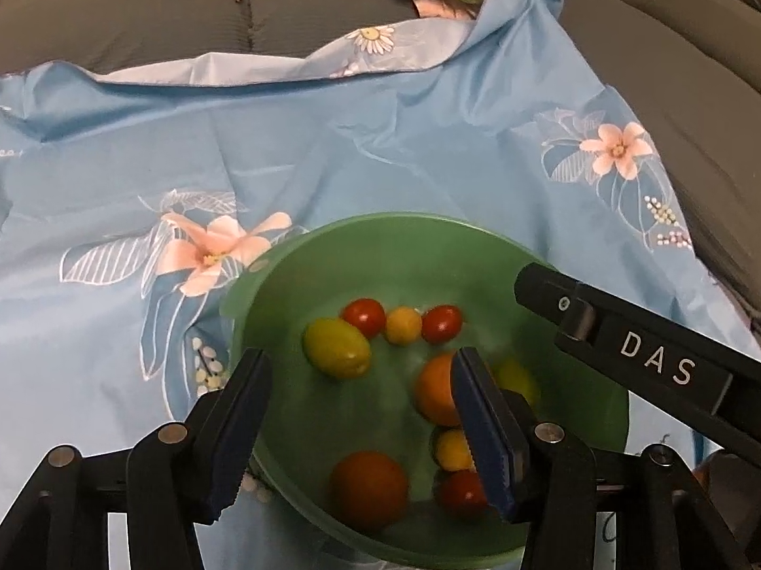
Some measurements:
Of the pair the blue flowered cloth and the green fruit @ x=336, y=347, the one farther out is the blue flowered cloth.
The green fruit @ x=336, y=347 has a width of 2 inches.
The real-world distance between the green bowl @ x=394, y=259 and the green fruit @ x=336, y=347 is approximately 3 inches.
